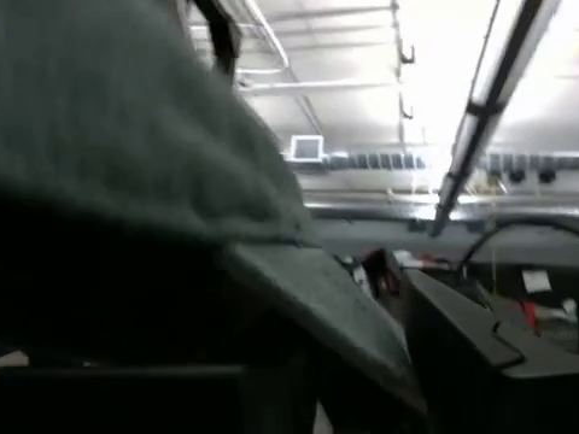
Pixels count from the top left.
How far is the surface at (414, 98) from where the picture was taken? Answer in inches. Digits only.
142.7
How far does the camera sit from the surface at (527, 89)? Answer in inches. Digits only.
125.7
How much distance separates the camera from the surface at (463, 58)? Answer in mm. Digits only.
2987
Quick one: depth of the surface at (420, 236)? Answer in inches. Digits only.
198.2
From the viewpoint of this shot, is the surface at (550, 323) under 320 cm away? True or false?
False
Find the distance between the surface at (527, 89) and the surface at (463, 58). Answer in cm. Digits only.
72.4
